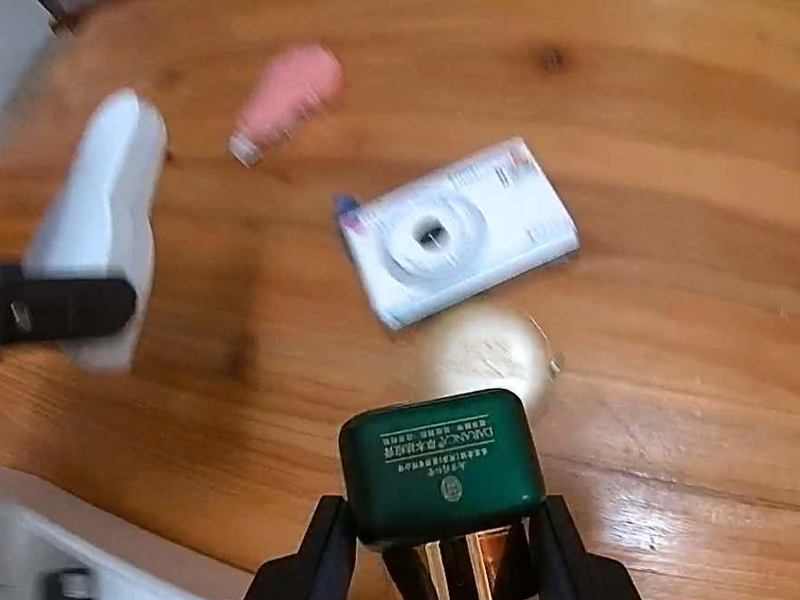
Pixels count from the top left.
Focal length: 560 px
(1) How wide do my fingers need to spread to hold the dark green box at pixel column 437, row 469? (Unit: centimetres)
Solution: about 2.7 cm
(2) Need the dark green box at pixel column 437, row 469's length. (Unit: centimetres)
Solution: about 3.8 cm
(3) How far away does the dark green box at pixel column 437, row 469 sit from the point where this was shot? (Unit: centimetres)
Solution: about 10.7 cm
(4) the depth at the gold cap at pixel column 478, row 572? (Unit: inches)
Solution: about 4.1 in
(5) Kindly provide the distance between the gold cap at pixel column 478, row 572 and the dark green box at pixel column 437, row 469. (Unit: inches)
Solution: about 0.9 in
